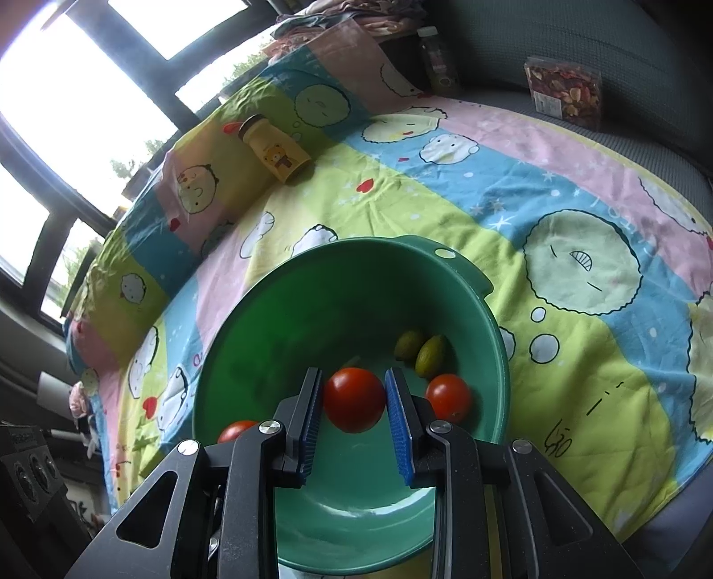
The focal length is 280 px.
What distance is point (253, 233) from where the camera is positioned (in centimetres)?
40.6

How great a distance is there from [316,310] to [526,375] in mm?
170

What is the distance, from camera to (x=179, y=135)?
2.689 feet

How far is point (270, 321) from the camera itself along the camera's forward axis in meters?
0.220

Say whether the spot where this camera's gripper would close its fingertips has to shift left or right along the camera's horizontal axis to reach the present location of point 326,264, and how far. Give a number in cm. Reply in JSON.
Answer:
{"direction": "left", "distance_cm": 2.1}

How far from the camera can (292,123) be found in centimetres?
42.9

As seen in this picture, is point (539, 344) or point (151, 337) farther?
point (151, 337)

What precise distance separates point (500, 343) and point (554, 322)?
0.316 ft

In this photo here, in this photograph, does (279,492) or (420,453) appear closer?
(420,453)

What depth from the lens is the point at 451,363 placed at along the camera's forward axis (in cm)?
17.8

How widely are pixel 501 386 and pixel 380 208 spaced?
245 mm

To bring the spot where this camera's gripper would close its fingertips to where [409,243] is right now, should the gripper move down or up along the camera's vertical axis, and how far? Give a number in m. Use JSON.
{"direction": "up", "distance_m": 0.072}

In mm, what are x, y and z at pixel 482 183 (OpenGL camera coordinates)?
(138, 131, -252)

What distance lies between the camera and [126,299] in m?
0.470

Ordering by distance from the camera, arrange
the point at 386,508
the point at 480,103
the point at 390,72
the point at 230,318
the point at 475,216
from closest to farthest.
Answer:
the point at 386,508, the point at 230,318, the point at 475,216, the point at 480,103, the point at 390,72

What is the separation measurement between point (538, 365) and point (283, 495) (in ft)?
0.660

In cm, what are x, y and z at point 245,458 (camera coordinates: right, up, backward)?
(-2.9, -4.1, -6.1)

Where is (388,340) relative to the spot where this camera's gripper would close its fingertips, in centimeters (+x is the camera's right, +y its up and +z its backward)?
(2.6, 0.9, -8.4)

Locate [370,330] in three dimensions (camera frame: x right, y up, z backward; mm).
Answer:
(13, -21, -223)

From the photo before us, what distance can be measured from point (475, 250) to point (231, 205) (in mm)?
444

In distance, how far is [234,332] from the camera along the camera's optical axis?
0.203 metres

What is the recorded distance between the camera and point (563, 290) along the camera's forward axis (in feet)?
0.542

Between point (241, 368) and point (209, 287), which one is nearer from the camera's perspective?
point (241, 368)

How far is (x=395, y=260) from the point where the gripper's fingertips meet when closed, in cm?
7.8

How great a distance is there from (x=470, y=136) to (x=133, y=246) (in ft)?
2.142

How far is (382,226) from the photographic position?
0.279 metres

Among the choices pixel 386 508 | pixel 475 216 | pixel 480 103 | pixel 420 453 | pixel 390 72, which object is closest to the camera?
pixel 420 453
